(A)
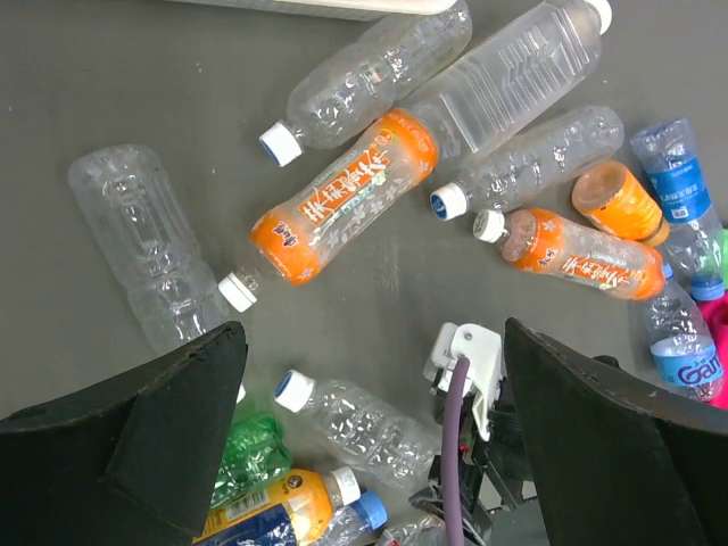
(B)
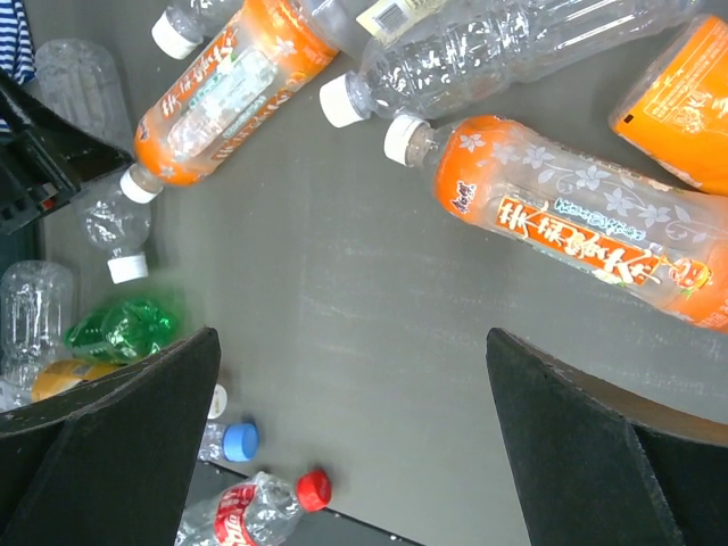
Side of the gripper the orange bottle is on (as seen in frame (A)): right
